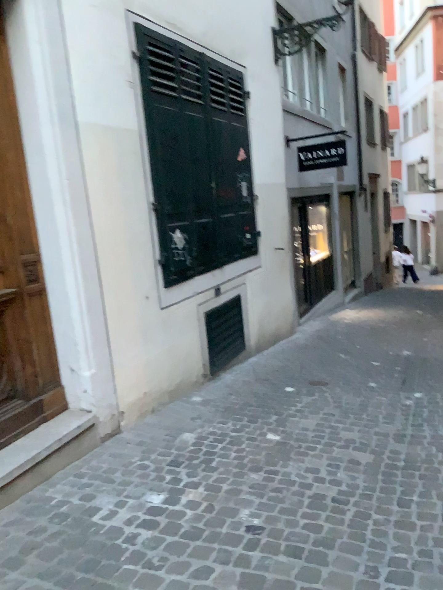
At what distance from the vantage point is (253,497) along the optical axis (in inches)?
98.5

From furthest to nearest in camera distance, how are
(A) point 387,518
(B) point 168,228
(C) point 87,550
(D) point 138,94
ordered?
(B) point 168,228, (D) point 138,94, (A) point 387,518, (C) point 87,550

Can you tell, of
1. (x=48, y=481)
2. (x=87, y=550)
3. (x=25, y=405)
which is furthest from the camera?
(x=25, y=405)

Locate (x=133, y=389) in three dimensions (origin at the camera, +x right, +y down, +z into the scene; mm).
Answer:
(-638, 744, 3633)

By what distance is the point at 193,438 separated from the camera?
3.29m

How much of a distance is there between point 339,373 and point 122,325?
2.29 m

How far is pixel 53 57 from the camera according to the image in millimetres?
2928

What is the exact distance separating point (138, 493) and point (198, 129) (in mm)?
3225

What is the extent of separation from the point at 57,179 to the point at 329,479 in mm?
2348

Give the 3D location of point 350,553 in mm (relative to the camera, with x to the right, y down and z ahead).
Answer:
(541, 1100, 2049)

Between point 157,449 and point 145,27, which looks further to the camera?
point 145,27

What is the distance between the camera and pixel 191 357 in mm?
4434

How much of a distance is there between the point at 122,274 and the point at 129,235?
299 mm

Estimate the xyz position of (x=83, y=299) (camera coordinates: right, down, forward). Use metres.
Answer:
(-0.88, 0.07, 3.16)

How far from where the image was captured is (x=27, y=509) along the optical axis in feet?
8.18

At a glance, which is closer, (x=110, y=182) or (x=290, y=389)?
(x=110, y=182)

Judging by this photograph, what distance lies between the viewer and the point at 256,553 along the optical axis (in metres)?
2.06

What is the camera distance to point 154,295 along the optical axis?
392 cm

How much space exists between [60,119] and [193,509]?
7.66 feet

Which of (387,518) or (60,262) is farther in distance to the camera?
(60,262)

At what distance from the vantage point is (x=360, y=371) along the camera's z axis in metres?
4.80

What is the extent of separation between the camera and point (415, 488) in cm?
256

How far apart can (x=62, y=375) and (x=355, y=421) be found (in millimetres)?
2062
